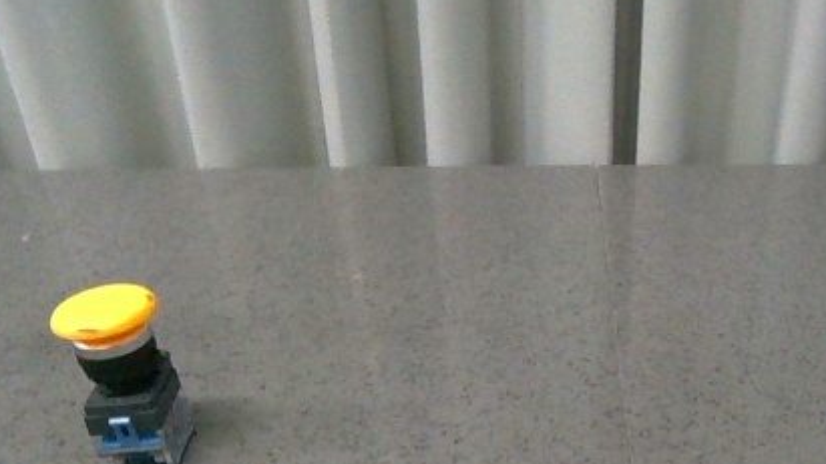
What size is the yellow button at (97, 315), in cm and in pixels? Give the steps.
True size: about 3.7 cm
Endpoints: (53, 315), (151, 315)
Size in the image = 151 - 53 = 98 px
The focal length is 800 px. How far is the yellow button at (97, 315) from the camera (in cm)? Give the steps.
Distance from the camera = focal length * true size / size in the image = 800 * 3.7 / 98 = 30.2 cm
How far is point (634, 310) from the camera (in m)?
0.456
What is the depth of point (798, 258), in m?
0.507
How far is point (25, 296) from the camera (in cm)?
48.4
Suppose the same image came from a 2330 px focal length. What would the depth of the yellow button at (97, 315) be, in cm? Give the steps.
Distance from the camera = focal length * true size / size in the image = 2330 * 3.7 / 98 = 88.0 cm
